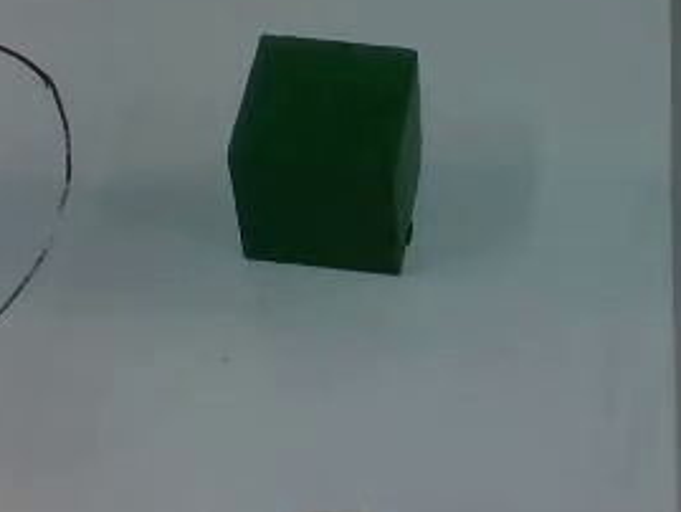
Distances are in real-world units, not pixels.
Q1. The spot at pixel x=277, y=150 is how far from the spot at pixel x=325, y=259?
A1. In the real scene, the spot at pixel x=325, y=259 and the spot at pixel x=277, y=150 are separated by 4.6 centimetres, point to point.

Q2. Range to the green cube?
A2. The distance between the lens and the green cube is 43.7 centimetres.

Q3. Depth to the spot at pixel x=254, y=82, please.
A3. Along the camera's viewing axis, the spot at pixel x=254, y=82 is 45.7 centimetres out.

